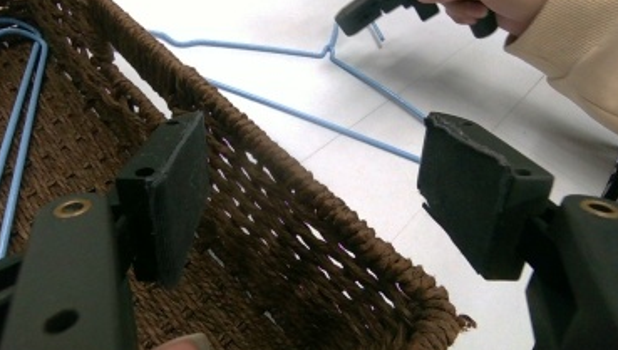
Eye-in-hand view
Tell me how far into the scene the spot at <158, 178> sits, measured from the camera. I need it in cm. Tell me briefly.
Somewhere near 7.5 centimeters.
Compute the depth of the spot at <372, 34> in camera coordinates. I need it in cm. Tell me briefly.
Roughly 43.0 centimeters from the viewpoint.
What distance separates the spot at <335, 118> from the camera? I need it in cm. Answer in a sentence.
The spot at <335, 118> sits about 33.2 centimeters away.
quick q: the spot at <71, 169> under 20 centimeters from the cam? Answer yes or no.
No.
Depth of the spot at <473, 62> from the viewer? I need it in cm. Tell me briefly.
Looks like 43.9 centimeters.
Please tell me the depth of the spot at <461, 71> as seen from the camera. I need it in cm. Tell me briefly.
Approximately 42.2 centimeters.
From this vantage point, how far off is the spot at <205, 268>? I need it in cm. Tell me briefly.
Roughly 22.1 centimeters from the viewpoint.
